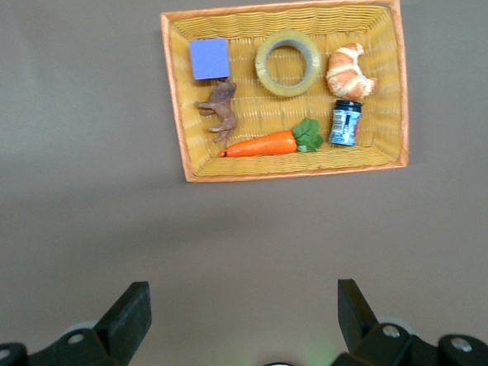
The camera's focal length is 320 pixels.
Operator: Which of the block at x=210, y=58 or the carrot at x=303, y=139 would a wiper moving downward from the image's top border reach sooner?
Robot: the block
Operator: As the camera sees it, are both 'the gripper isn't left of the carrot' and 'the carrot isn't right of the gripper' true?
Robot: no
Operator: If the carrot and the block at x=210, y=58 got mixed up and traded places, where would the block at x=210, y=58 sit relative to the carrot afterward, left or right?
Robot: right
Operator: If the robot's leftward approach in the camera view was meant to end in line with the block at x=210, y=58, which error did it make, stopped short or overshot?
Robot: stopped short
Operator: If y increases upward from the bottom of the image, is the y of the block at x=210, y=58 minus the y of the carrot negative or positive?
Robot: positive
